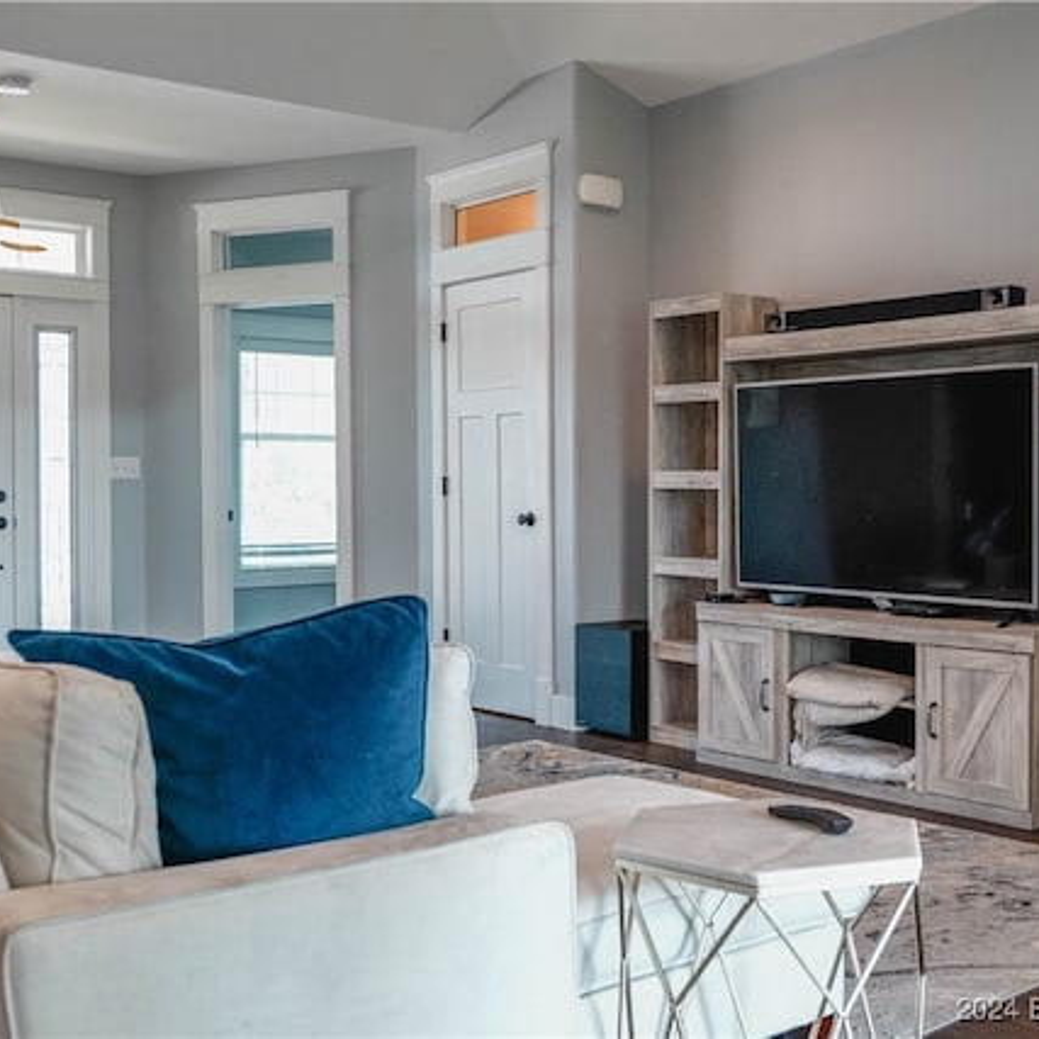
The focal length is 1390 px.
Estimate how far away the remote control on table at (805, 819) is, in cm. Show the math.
Opposite edges: (769, 805), (851, 828)
Real size ≈ 13.2 cm
Size in the image = √((851 − 769)² + (828 − 805)²) = 85 px
Depth = focal length × real size ÷ size in the image = 1390 × 13.2 ÷ 85 = 215.9 cm
